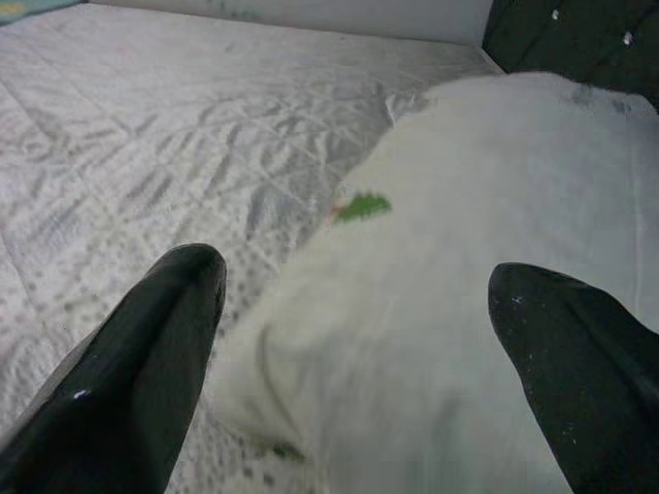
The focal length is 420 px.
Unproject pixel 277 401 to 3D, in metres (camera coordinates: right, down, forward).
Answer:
(-0.035, 0.091, 0.251)

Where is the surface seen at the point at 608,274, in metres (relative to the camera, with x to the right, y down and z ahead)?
(0.146, 0.014, 0.226)

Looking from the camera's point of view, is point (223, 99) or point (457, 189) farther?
point (223, 99)

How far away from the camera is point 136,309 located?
69 millimetres

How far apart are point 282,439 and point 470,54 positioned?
120.2 cm

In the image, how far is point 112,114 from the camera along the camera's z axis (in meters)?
0.664

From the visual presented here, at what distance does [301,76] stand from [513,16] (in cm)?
56.9

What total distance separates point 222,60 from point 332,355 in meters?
0.889

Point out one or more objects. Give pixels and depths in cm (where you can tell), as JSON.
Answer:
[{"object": "small green tag", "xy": [362, 208], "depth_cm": 29.8}, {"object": "pillow", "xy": [474, 309]}]

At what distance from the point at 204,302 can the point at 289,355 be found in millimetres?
166

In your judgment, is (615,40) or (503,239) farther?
(615,40)

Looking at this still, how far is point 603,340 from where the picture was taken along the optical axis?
2.58 inches

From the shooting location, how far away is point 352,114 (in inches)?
30.38

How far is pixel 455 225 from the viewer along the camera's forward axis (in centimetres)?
25.6

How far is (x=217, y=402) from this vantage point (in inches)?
11.25

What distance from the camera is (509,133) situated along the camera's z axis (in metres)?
0.331

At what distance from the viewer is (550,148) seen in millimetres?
311
